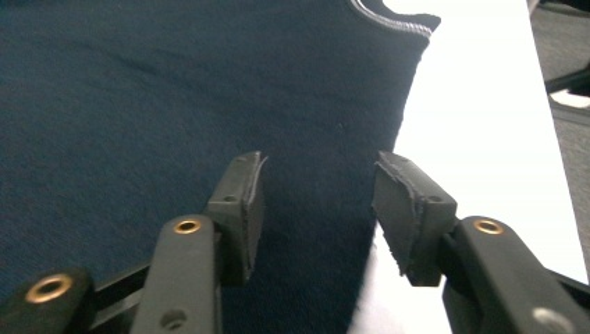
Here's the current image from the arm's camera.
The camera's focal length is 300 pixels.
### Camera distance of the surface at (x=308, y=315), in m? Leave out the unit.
0.090

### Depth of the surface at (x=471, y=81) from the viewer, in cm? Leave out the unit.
18.3

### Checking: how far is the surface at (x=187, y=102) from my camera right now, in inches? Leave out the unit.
6.9

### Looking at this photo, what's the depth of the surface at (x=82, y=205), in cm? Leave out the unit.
12.7

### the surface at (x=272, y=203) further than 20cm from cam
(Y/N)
N

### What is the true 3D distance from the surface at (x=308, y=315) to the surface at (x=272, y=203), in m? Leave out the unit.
0.045

